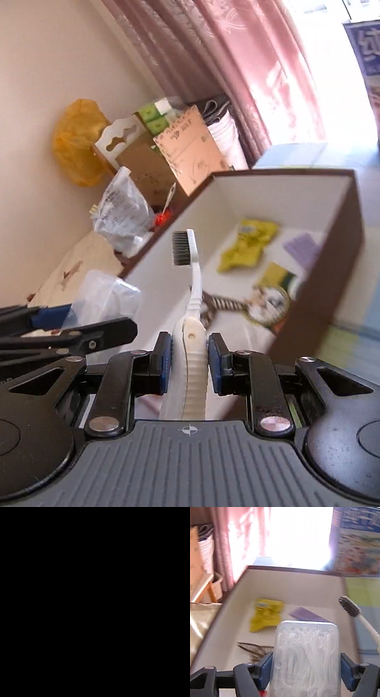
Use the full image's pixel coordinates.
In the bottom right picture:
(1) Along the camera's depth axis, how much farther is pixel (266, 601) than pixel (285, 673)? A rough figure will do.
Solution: 0.36 metres
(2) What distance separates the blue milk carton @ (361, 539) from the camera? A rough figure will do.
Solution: 0.53 metres
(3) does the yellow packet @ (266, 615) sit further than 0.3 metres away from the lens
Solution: yep
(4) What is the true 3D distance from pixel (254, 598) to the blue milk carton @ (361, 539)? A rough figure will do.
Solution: 0.39 metres
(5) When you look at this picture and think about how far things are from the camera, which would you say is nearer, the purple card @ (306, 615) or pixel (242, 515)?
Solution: the purple card @ (306, 615)
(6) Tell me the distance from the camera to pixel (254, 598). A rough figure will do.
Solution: 0.48 metres
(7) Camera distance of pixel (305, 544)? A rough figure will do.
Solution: 1.62 metres
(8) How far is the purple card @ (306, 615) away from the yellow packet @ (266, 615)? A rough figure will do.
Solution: 0.10 metres
